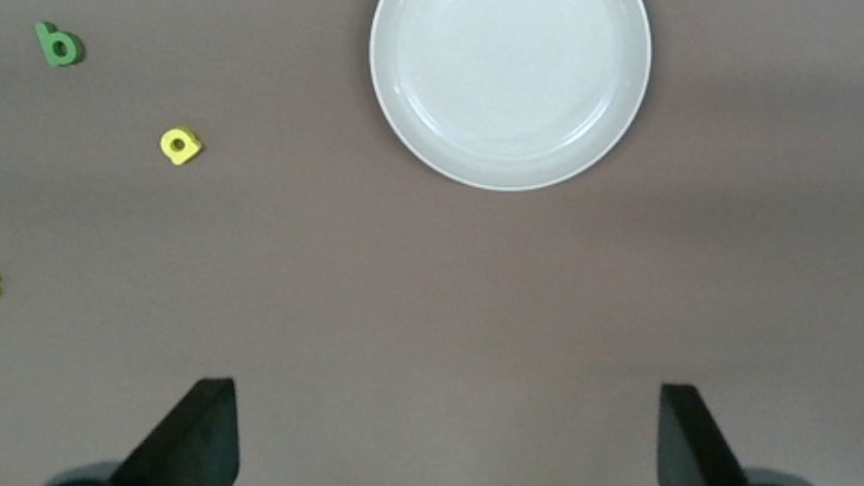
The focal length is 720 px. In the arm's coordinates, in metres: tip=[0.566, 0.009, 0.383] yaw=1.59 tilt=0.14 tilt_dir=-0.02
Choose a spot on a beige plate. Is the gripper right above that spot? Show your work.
Beige plate: at (512, 51)
Going straight down, the gripper lands at: (484, 88)
Error right in the picture ≈ 0.022 m
Error up in the picture ≈ 0.028 m
Picture right, in the arm's axes = (cos(yaw), sin(yaw)) = (cos(1.59), sin(1.59)) = (-0.019, 1.000)
Picture up, in the arm's axes = (-sin(yaw), cos(yaw)) = (-1.000, -0.019)
Move = error right × picture right + error up × picture up = 0.022 × (-0.019, 1.000) + 0.028 × (-1.000, -0.019) = (-0.028, 0.021) m
Target = tip + move = (0.566, 0.009) + (-0.028, 0.021) = (0.538, 0.030) m
Length of the move = √((-0.028)² + 0.021²) = 0.035 m
Lined up (within 0.02 m)? 0.035 ≥ 0.02, so no
